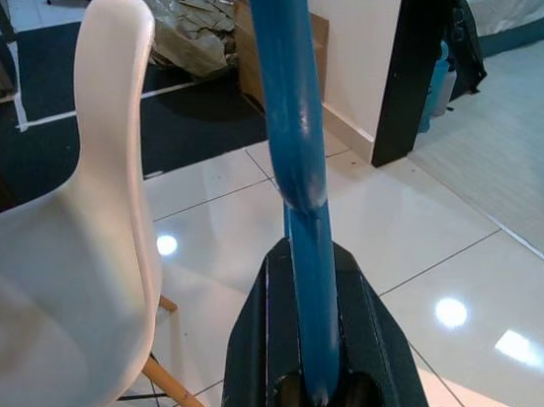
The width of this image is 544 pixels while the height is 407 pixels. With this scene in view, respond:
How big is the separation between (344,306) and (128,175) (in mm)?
361

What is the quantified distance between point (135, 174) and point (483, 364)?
36.17 inches

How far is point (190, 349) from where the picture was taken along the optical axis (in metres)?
0.94

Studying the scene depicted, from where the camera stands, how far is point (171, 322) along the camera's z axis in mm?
991

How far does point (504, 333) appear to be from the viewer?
984mm

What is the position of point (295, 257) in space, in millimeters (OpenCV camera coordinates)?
(4, 9, 65)

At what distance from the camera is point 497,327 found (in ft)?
3.26

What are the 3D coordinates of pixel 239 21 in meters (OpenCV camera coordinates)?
(-0.126, -0.704, 1.512)

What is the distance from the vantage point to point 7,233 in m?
0.71

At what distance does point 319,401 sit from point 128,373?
1.479 feet

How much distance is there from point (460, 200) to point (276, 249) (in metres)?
1.35

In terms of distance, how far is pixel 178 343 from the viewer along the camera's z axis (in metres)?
0.95

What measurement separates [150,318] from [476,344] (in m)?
0.84

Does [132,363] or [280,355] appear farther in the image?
[132,363]

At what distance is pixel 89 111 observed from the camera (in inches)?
23.81

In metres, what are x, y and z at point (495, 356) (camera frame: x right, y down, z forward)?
(0.528, 0.362, 0.944)

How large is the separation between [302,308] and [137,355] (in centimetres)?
45.0

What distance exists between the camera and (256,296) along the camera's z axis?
0.263 ft

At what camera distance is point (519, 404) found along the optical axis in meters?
0.87
